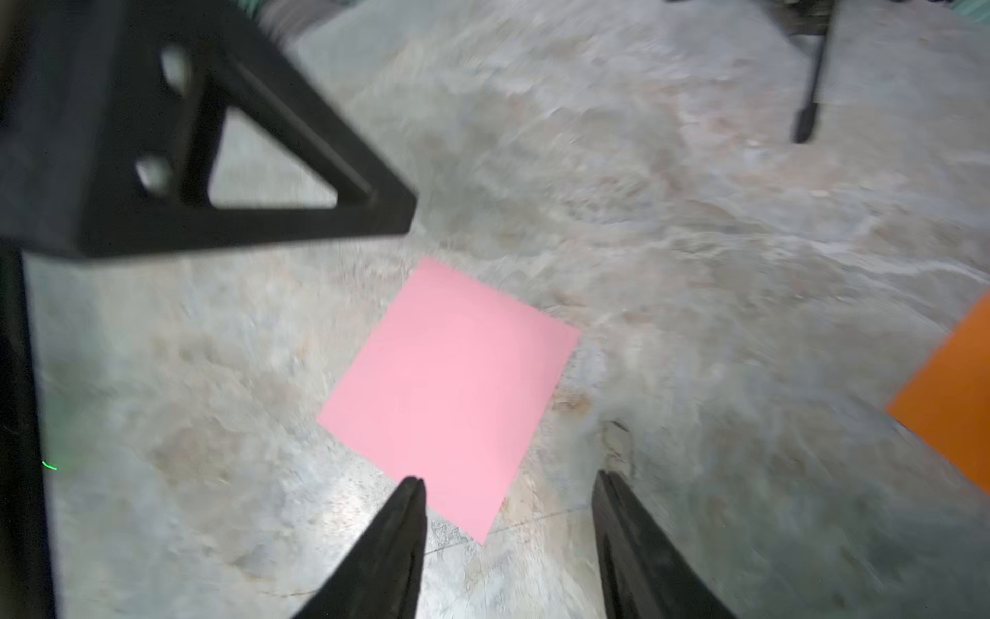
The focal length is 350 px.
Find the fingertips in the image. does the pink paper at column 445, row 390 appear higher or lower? higher
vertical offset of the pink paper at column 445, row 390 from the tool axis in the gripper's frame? down by 4.9cm
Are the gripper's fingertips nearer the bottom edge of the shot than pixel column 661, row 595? no
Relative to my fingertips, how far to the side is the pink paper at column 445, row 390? left by 3.7cm
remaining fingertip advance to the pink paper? approx. 10.4cm
